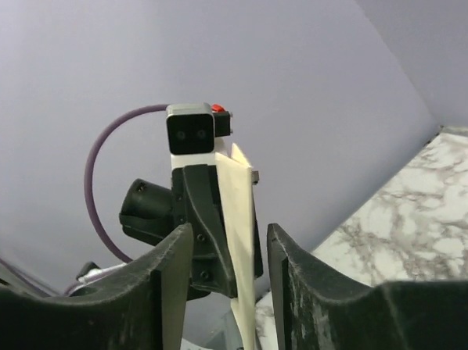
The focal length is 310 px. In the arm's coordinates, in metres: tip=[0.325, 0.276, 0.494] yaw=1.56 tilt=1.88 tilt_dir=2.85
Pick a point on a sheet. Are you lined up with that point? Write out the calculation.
Sheet: pixel (241, 226)
Going straight down, the gripper lands at: (239, 239)
Gap right in the picture ≈ 0.005 m
Gap up in the picture ≈ 0.001 m
Picture right, in the arm's axes = (cos(yaw), sin(yaw)) = (cos(1.56), sin(1.56)) = (0.011, 1.000)
Picture up, in the arm's axes = (-sin(yaw), cos(yaw)) = (-1.000, 0.011)
Move = gap right × picture right + gap up × picture up = 0.005 × (0.011, 1.000) + 0.001 × (-1.000, 0.011) = (-0.001, 0.005) m
Target = tip + move = (0.325, 0.276) + (-0.001, 0.005) = (0.324, 0.281) m
Length of the move = √((-0.001)² + 0.005²) = 0.005 m
Lined up (within 0.02 m)? 0.005 < 0.02, so yes
